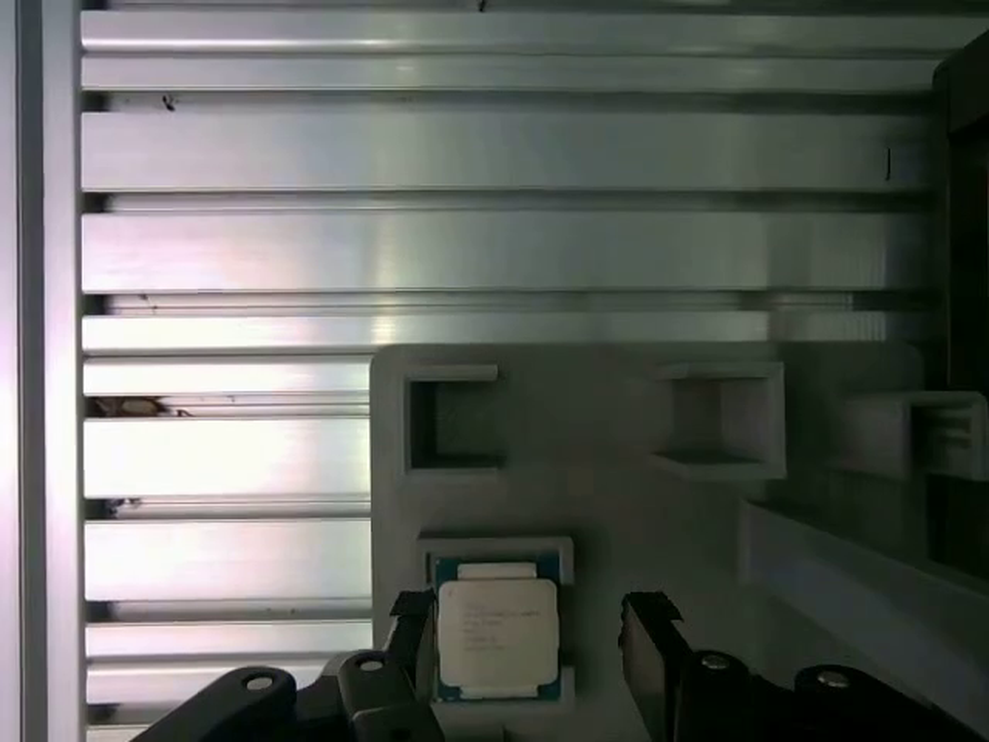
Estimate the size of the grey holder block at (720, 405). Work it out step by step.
Physical span ≈ 3.7 cm
Edges: (720, 364), (720, 479)
Apparent span = 479 - 364 = 115 px
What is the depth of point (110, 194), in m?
0.236
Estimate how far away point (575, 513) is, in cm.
23.3
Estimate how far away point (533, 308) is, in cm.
23.9
